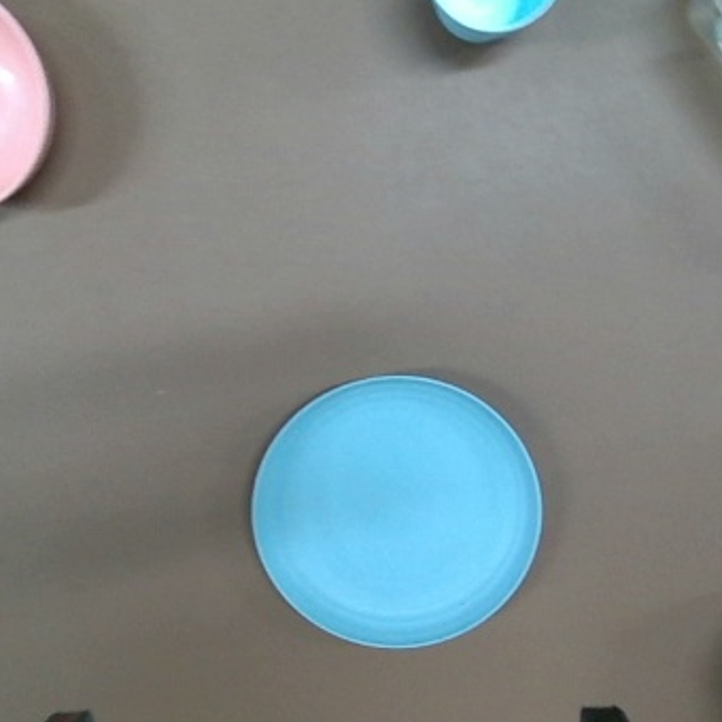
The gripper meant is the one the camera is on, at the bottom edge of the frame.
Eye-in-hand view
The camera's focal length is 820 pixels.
Tell me whether the jaws would still fall short of the light blue round matte plate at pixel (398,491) once pushed 60 centimetres along their axis. Yes or no? no
Identify whether the light blue round matte plate is left or right of the gripper in the image. right
